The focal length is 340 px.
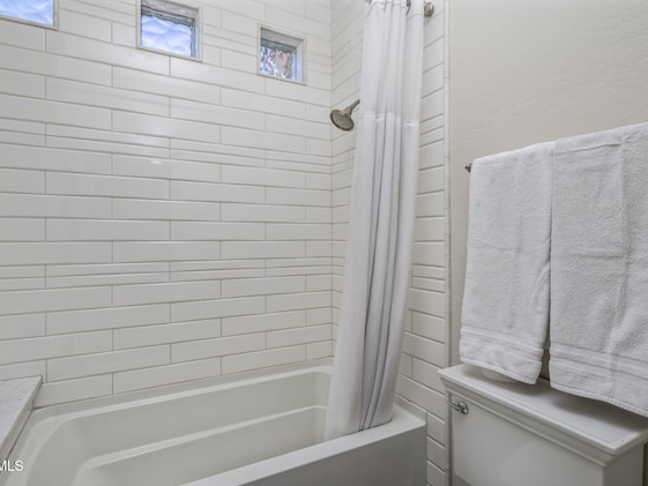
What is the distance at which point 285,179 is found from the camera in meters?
1.86

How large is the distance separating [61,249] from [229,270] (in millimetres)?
716

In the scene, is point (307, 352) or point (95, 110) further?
point (307, 352)

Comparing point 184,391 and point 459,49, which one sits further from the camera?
point 184,391

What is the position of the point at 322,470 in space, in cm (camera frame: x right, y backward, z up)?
(-1, -118, -79)

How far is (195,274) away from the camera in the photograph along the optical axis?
5.38 feet

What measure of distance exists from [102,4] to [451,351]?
6.81 feet

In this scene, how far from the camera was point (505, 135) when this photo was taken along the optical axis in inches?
44.8

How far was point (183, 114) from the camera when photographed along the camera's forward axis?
5.26ft

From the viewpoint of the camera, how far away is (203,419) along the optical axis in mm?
1635

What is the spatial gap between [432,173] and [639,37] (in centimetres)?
66

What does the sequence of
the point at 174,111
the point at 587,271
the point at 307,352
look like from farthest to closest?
the point at 307,352 > the point at 174,111 > the point at 587,271

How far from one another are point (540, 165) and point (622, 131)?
7.1 inches

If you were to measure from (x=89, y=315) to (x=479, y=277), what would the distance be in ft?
5.16

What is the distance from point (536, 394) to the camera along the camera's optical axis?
3.20ft

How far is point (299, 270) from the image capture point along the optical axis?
1908 mm

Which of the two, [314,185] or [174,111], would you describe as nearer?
[174,111]

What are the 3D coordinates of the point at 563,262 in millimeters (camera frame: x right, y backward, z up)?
(607, -890, -50)

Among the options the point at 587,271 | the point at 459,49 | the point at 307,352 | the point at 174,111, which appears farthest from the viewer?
the point at 307,352

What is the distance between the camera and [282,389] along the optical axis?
1819 mm

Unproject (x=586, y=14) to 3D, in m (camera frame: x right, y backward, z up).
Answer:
(0.70, -0.94, 0.62)

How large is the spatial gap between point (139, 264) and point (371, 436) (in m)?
1.23

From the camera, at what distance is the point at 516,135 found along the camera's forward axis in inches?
43.4
